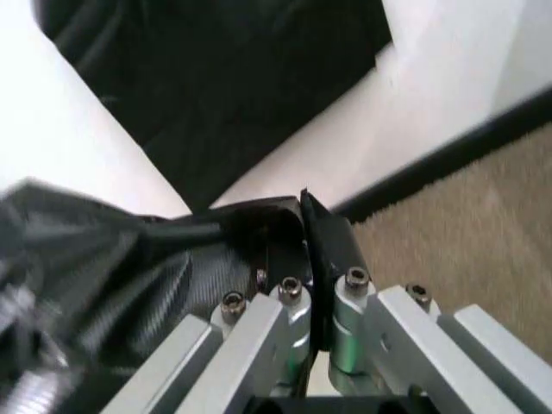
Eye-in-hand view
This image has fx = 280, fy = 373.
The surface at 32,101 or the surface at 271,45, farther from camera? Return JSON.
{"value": "surface at 32,101"}
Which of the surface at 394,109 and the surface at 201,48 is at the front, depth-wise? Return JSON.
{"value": "surface at 201,48"}
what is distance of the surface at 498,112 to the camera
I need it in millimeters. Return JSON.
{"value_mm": 411}
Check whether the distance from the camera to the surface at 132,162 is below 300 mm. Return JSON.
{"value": false}
